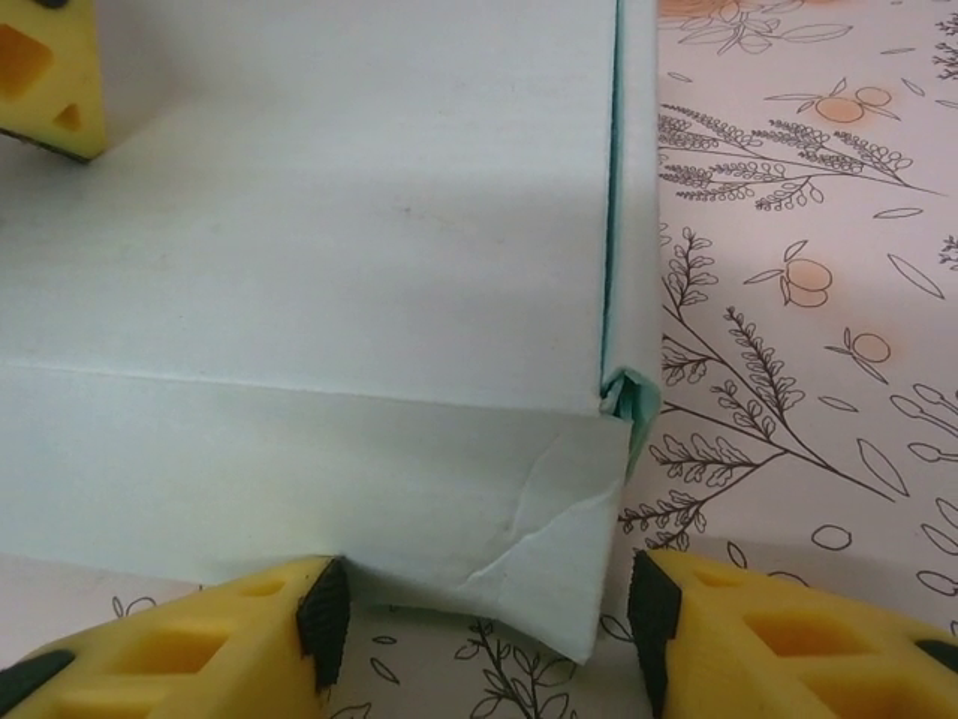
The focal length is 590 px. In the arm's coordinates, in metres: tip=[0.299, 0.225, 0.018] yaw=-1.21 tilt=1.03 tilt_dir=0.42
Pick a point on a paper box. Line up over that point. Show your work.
Paper box: at (337, 307)
Spot straight below the gripper: (490, 582)
Error right in the picture: about -0.017 m
Error up in the picture: about 0.029 m
Picture right, in the arm's axes = (cos(yaw), sin(yaw)) = (cos(-1.21), sin(-1.21)) = (0.353, -0.936)
Picture up, in the arm's axes = (-sin(yaw), cos(yaw)) = (0.936, 0.353)
Move = error right * picture right + error up * picture up = -0.017 * (0.353, -0.936) + 0.029 * (0.936, 0.353) = (0.021, 0.026) m
Goal = tip + move = (0.299, 0.225) + (0.021, 0.026) = (0.320, 0.251) m
Distance to move = sqrt(0.021^2 + 0.026^2) = 0.033 m
Already lined up (within 0.02 m)? 0.033 >= 0.02, so no
